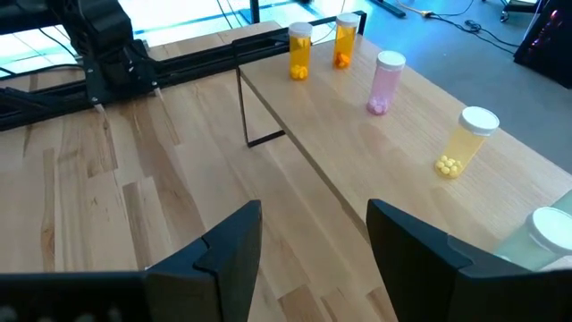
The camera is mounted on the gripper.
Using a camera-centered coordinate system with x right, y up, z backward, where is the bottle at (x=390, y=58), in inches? 3.6, 3.8, -10.7
